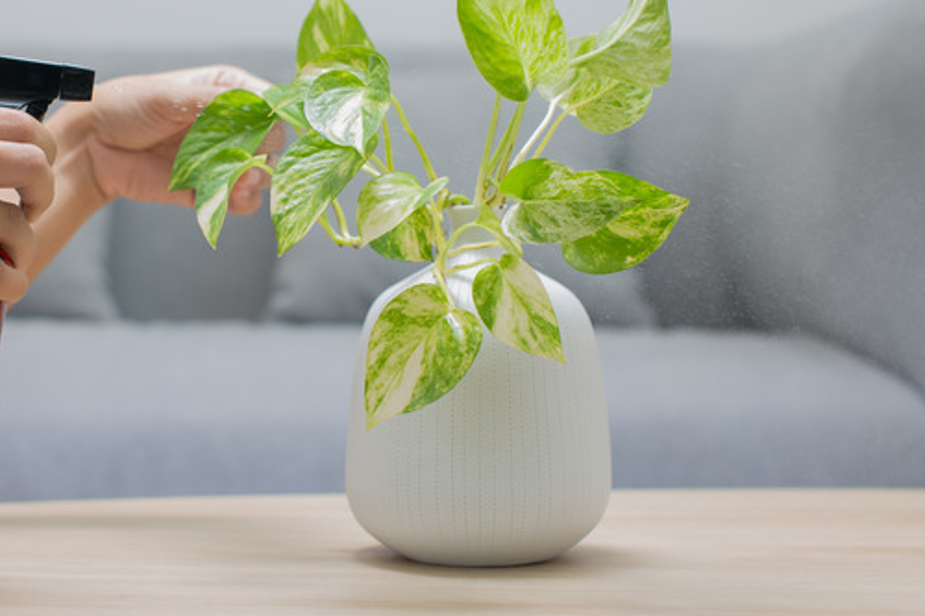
The actual distance between point (550, 376) and point (541, 465) is close to 4 centimeters.
The actual distance between point (398, 361) and the white ceramic vase at (489, 450) is close to 7 centimeters.
The distance from the camera to the white ceramic vase at (489, 450) is 81 centimeters.
Relative to the camera, point (541, 465) sits at a depth of 81 centimeters.
Point (550, 376) is at a depth of 81 centimeters.
